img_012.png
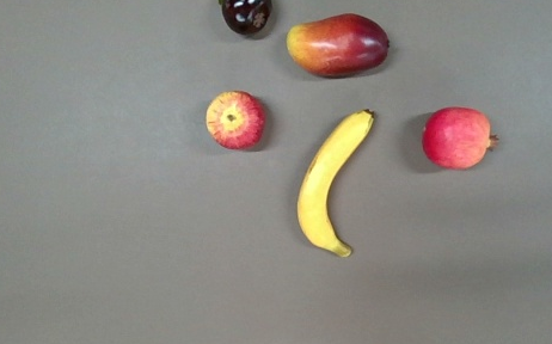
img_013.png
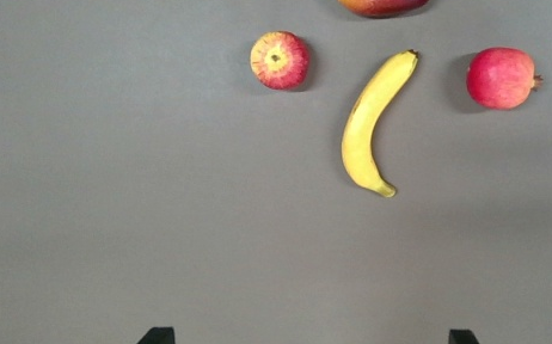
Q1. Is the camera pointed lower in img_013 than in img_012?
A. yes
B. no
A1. A

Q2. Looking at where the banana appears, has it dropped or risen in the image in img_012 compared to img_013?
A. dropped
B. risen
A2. A

